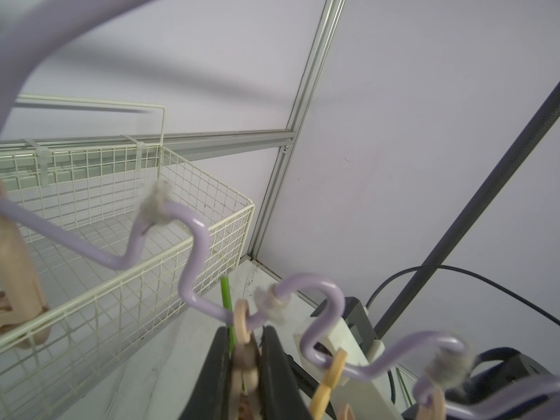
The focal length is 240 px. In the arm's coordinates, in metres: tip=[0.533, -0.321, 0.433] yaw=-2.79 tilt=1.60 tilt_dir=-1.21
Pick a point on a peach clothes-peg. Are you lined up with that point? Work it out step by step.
Peach clothes-peg: at (244, 359)
Spot straight below the gripper: (248, 340)
Gap right in the image ≈ -0.004 m
Gap up in the image ≈ -0.017 m
Image right, in the arm's axes = (cos(yaw), sin(yaw)) = (cos(-2.79), sin(-2.79)) = (-0.939, -0.344)
Image up, in the arm's axes = (-sin(yaw), cos(yaw)) = (0.344, -0.939)
Move = gap right × image right + gap up × image up = -0.004 × (-0.939, -0.344) + (-0.017) × (0.344, -0.939) = (-0.002, 0.017) m
New position = tip + move = (0.533, -0.321) + (-0.002, 0.017) = (0.531, -0.304) m
Distance to move = √((-0.002)² + 0.017²) = 0.017 m
Lined up (within 0.02 m)? 0.017 < 0.02, so yes
